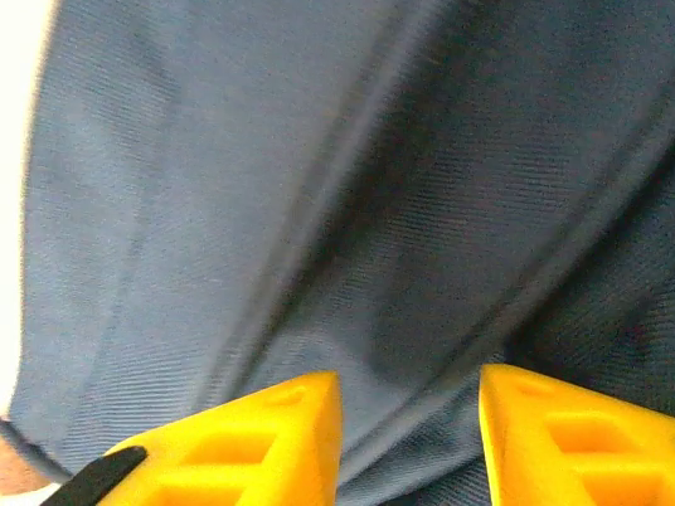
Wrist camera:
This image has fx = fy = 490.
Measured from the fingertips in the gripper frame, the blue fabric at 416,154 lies 1mm right, 42mm up and 16mm forward.
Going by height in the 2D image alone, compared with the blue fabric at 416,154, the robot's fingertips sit lower.
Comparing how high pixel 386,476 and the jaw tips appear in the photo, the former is lower.
